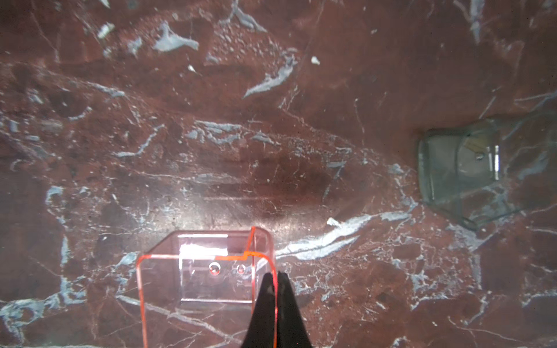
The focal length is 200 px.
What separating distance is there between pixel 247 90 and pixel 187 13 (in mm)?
51

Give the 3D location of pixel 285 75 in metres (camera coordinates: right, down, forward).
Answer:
(0.007, -0.055, 0.121)

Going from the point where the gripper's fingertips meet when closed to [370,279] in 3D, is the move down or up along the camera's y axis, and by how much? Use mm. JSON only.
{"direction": "down", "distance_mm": 28}

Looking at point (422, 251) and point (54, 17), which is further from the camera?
point (422, 251)

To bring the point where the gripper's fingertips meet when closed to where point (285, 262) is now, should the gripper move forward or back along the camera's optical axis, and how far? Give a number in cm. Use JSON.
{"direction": "forward", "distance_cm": 5.2}

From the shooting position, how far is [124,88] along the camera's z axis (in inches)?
4.72

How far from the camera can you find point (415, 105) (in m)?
0.13

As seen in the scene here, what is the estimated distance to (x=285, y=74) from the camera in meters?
0.12

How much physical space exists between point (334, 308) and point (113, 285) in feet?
0.56

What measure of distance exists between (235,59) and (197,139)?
5.2cm

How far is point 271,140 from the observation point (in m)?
0.13

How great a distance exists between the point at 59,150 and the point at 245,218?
12.7cm

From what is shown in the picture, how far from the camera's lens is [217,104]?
0.12 m

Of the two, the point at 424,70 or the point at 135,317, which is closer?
the point at 424,70

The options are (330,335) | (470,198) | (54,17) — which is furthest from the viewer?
(330,335)

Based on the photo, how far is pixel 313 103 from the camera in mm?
124

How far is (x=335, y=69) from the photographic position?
0.12 metres

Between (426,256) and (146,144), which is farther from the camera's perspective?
(426,256)

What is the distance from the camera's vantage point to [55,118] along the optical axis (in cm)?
12.2

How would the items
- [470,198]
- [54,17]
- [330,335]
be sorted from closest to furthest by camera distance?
[54,17]
[470,198]
[330,335]

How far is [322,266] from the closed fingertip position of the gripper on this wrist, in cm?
6.7

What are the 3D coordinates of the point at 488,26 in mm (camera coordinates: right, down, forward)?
(130, -82, 118)

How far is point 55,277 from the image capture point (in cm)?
14.5

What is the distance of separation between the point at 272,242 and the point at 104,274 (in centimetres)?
12.7

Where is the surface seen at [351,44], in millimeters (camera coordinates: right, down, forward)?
(47, -71, 118)

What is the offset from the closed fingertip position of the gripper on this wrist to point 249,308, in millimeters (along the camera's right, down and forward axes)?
(-19, 44, 50)

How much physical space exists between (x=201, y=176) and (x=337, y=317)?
14.9 cm
